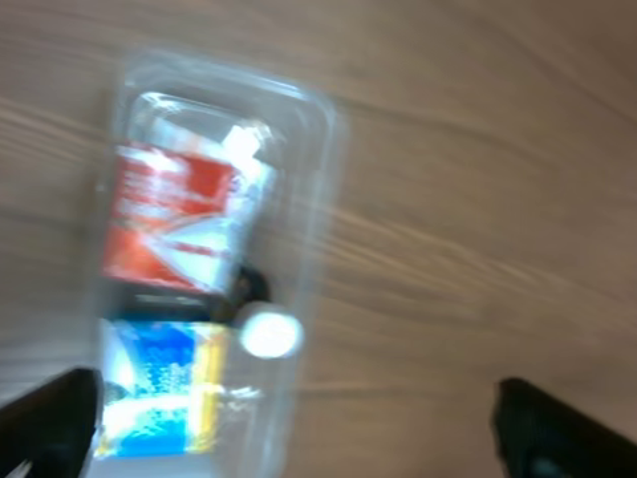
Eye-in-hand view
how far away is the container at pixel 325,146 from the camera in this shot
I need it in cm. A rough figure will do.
The container at pixel 325,146 has a depth from the camera of 38 cm.
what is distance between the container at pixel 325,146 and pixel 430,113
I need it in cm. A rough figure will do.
The straight-line distance between the container at pixel 325,146 and pixel 430,113 is 11 cm.
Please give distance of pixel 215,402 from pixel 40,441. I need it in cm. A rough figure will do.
The actual distance between pixel 215,402 and pixel 40,441 is close to 32 cm.
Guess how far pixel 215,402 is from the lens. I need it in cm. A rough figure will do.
Measured from the camera, pixel 215,402 is 37 cm away.
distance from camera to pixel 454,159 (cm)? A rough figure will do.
Pixel 454,159 lies at roughly 44 cm from the camera.
